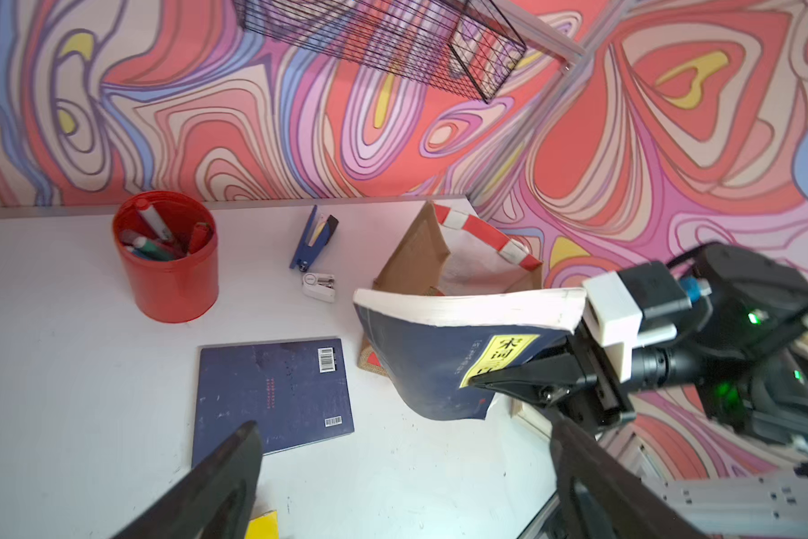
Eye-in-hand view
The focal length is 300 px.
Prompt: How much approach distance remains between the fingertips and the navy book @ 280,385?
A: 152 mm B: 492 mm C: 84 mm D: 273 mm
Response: D

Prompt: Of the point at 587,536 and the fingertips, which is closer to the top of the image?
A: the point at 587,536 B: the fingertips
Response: B

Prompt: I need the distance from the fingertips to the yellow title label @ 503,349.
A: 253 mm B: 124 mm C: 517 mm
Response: B

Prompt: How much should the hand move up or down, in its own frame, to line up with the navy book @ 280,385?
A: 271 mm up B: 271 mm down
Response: B

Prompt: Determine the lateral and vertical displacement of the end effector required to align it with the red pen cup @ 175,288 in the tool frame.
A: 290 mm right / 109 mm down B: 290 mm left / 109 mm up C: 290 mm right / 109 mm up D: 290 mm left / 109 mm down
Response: D

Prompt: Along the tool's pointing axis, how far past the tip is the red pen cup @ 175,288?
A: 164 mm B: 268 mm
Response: B

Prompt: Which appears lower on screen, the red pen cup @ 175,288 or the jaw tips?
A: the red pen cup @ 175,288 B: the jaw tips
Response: B

